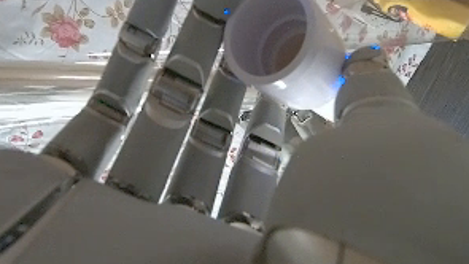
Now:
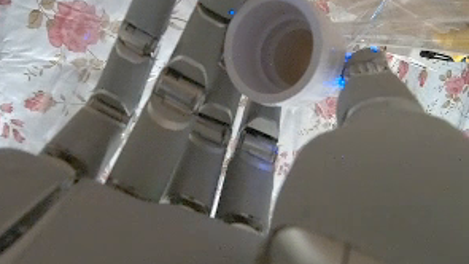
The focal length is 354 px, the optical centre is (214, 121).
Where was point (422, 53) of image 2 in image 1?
[362, 8]
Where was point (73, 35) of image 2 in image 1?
out of view
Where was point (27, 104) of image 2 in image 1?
out of view
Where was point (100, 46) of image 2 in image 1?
out of view
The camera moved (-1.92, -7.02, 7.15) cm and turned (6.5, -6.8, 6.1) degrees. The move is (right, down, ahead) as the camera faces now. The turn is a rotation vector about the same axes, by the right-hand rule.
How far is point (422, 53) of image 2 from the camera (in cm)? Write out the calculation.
Same point in image 1: (362, 8)
Lens distortion: small, but non-square pixels can throw off triangulation
Estimated depth ≈ 86.6 cm
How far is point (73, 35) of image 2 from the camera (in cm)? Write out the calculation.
Same point in image 1: out of view, so can't triangulate
Estimated depth ≈ 58.5 cm
